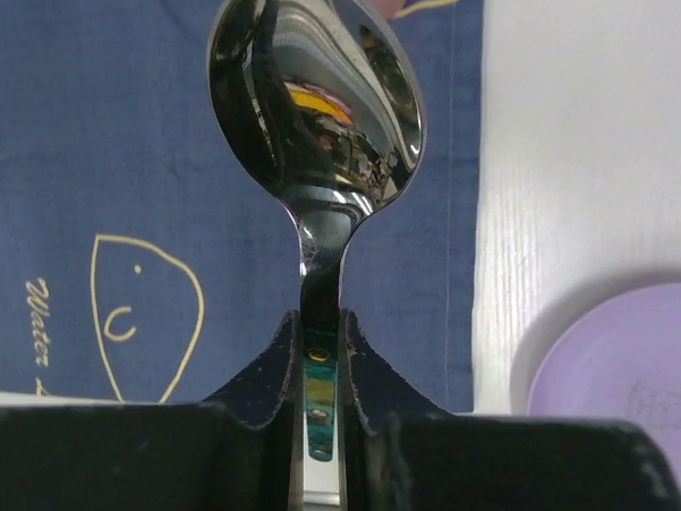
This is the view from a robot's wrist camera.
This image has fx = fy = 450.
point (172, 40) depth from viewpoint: 14 inches
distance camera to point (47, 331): 16 inches
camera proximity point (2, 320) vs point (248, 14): Point (248, 14)
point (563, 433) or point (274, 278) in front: Point (563, 433)
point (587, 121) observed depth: 12 inches
